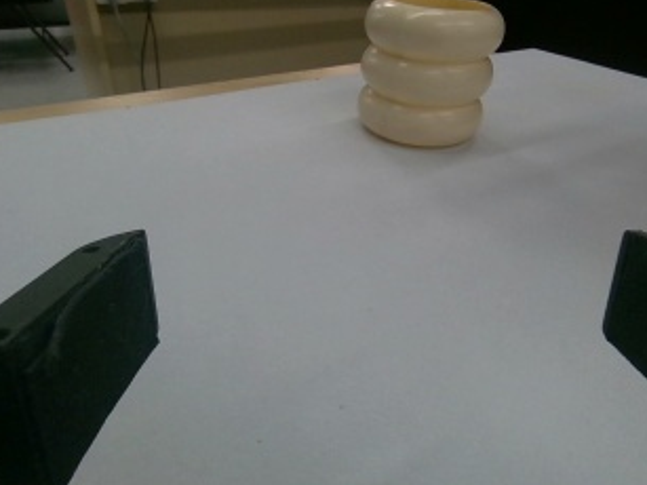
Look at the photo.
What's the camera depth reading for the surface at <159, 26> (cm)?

Roughly 141.4 cm.

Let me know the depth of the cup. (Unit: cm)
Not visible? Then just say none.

Roughly 32.2 cm.

